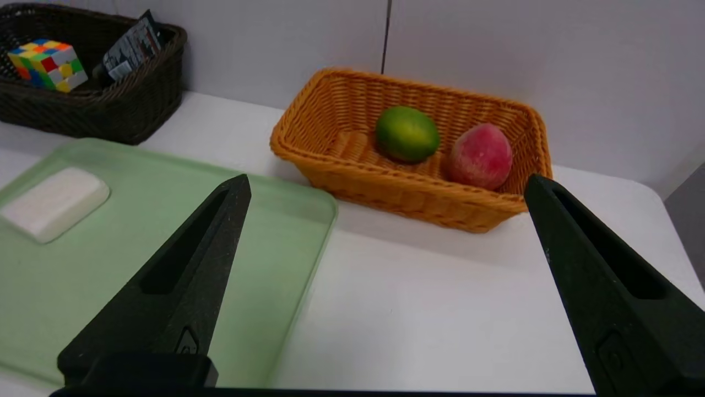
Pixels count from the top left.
Depth estimate for pixel [213, 349], please. (in inches) Leave out the unit. Answer: 12.1
Pixel [412, 342] closer than 10 inches to the lens? (Y/N) Answer: N
Quick one: depth of pixel [112, 191] (inches)? Leave out the unit. Answer: 16.7
Of pixel [478, 251] and pixel [372, 105], which is a longer way from the camera? Answer: pixel [372, 105]
I want to know how far pixel [213, 349] is from pixel [478, 251]. (in inches) Leave out the unit. Answer: 11.2
Pixel [417, 169] is how far from the camera (inches)? Leave out the unit. Answer: 18.5
need distance pixel [417, 169] to pixel [112, 191]
(in inches) Leave out the unit. Answer: 14.8
How far is pixel [369, 155] from where the picture was taken (inches)? Leave out the unit. Answer: 19.2
